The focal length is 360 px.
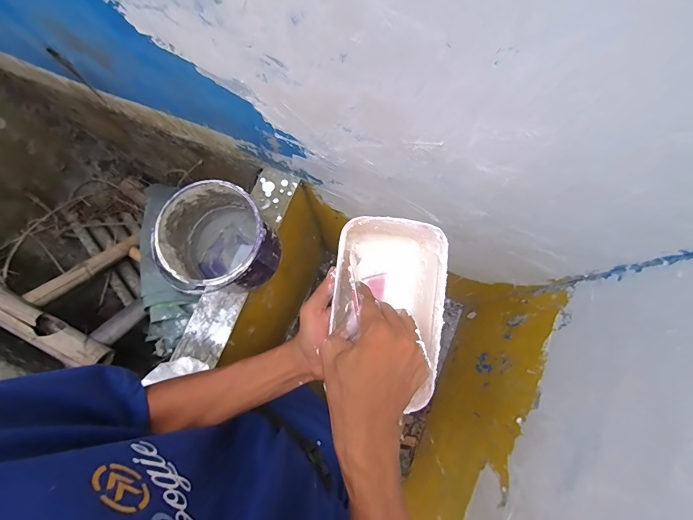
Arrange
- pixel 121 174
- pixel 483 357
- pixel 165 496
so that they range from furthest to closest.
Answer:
1. pixel 121 174
2. pixel 483 357
3. pixel 165 496

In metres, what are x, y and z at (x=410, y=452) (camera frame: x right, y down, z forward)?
(0.236, 0.714, 1.315)

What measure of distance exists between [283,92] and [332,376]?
41.0 centimetres

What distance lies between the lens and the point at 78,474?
221 mm

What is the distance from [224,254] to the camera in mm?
780

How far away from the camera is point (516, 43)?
296 millimetres

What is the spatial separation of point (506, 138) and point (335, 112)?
23.4cm

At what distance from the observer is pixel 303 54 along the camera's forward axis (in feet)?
1.360

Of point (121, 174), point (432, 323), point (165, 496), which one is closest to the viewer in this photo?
point (165, 496)

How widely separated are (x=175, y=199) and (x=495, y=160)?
0.534 meters

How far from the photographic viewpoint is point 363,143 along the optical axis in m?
0.559

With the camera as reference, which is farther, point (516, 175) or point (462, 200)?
point (462, 200)

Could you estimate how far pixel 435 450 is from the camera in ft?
3.783

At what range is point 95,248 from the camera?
1256mm

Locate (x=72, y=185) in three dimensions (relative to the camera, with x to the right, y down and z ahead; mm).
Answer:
(-950, -259, 1231)

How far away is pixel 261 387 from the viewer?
40.8 cm

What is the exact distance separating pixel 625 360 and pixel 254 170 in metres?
0.857

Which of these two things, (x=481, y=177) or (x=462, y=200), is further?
(x=462, y=200)

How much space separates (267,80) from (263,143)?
0.785 ft

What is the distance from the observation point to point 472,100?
375 mm

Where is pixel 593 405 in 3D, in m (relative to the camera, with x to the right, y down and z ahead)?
(0.382, 0.224, 0.549)

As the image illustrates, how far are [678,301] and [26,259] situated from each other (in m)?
1.654

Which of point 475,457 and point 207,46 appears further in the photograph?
point 475,457
